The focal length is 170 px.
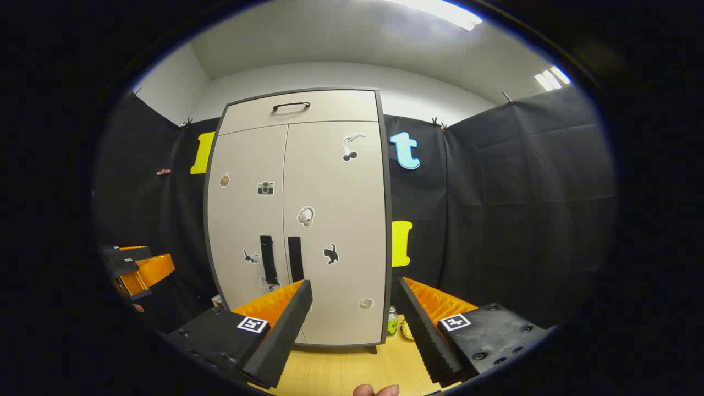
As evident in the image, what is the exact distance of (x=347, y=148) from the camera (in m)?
0.323

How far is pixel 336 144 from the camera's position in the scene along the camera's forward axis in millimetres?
321

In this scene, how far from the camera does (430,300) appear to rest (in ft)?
0.307

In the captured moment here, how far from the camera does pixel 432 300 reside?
0.302 ft

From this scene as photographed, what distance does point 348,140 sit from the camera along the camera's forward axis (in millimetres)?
323

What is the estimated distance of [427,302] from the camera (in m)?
0.091
